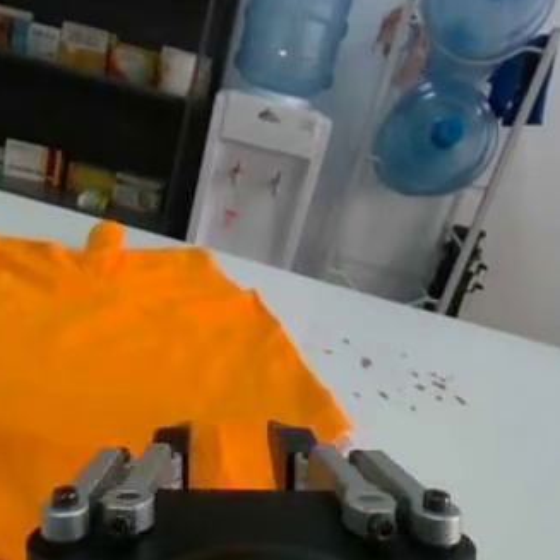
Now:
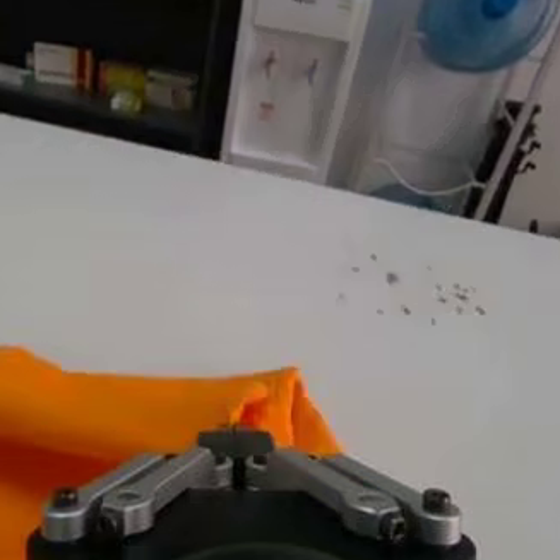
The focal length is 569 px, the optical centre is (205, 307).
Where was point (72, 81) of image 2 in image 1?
[41, 177]
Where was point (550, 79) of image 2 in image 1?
[493, 208]
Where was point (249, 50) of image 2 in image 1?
[216, 159]
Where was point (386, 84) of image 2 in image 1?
[343, 203]
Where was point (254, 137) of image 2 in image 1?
[218, 241]
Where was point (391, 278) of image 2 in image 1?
[365, 362]
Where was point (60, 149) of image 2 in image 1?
[21, 216]
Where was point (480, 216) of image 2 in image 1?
hidden
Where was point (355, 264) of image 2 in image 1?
[327, 346]
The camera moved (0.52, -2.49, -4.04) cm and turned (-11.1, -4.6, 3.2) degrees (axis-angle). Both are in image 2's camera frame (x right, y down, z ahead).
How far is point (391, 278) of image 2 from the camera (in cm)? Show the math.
Same point in image 1: (365, 362)
Lens distortion: small
Corrected for the turn = (365, 362) rotated by (11.1, 4.6, -3.2) degrees = (416, 241)
Disparity in y = 241 - 278 = -37 px
Pixels from centre = 241 - 307 = -66 px
Depth = (focal length × move down - pixels from centre × move ahead) / disparity = (569 × (-2.49) - (-66) × (-4.04)) / (-37) = (-1416.81 - 266.64) / (-37) = -1683.45 / (-37) = 45.5 cm
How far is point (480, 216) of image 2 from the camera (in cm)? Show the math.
Same point in image 1: hidden, so can't triangulate
Depth ≈ 151.7 cm
